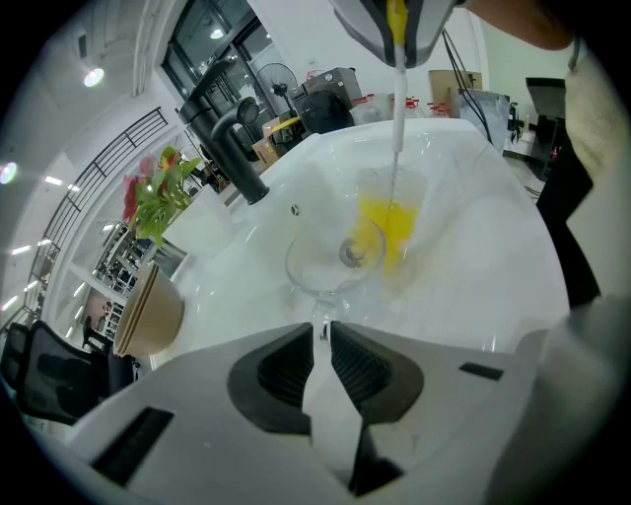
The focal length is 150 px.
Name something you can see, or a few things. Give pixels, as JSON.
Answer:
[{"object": "brush", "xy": [391, 222]}, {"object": "clear cup", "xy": [331, 264]}]

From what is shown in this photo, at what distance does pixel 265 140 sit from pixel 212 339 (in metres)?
2.754

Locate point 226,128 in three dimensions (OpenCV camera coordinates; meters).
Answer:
(-0.110, -0.145, 0.131)

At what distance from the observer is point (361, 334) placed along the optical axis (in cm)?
8.2

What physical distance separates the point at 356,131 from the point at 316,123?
152.3 centimetres

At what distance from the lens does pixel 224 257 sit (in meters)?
0.166

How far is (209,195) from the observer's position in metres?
0.150

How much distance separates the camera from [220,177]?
3.181 meters

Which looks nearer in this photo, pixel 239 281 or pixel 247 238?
pixel 239 281

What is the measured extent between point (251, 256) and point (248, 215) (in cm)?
9.0

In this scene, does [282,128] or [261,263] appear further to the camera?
[282,128]

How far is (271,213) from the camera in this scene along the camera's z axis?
0.189 metres

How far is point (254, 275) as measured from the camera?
0.428 ft

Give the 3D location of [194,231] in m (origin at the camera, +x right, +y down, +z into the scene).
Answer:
(-0.139, -0.021, 0.138)

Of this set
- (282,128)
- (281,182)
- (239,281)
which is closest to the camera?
(239,281)

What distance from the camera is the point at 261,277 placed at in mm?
127

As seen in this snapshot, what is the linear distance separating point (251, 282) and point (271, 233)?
0.061 m

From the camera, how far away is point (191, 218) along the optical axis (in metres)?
0.128
